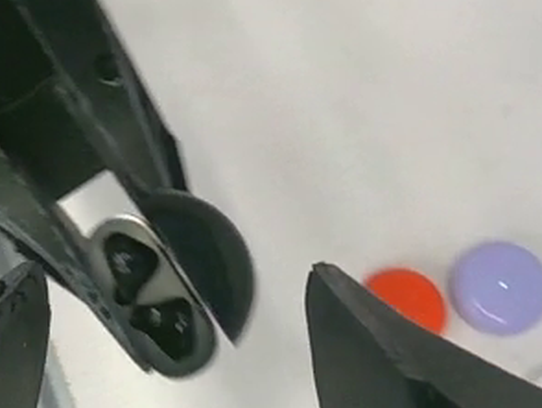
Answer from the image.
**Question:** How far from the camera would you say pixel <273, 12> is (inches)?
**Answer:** 18.6 inches.

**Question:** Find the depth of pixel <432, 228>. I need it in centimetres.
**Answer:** 42.1 centimetres.

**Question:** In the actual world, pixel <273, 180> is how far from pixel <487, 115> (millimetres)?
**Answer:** 131 millimetres.

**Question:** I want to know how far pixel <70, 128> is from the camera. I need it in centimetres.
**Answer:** 23.4 centimetres.

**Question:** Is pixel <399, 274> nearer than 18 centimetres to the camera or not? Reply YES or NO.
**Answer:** NO.

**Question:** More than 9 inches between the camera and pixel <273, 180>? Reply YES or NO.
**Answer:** YES.

